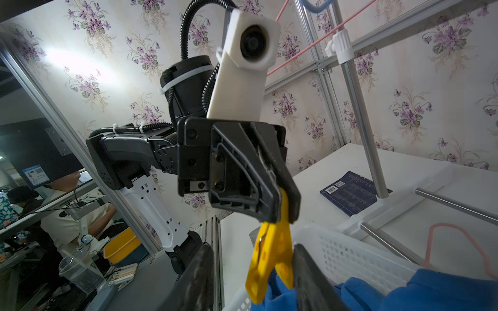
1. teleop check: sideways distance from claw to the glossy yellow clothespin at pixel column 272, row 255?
1.1 cm right
